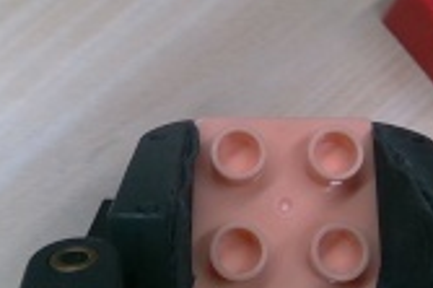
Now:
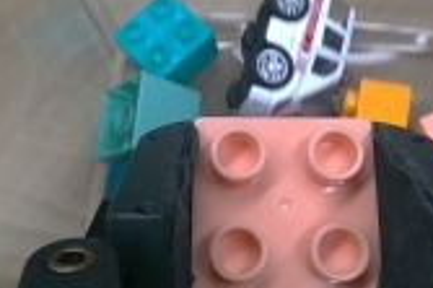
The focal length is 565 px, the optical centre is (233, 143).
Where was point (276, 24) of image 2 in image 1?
out of view
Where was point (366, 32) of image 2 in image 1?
out of view
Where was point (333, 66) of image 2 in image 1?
out of view
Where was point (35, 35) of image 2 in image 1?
out of view
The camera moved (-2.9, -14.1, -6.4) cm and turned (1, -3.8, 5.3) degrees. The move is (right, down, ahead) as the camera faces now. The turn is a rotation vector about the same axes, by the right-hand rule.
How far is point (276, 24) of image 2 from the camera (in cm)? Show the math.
Same point in image 1: out of view, so can't triangulate
Depth ≈ 20.9 cm
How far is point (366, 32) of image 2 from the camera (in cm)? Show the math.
Same point in image 1: out of view, so can't triangulate
Depth ≈ 25.8 cm
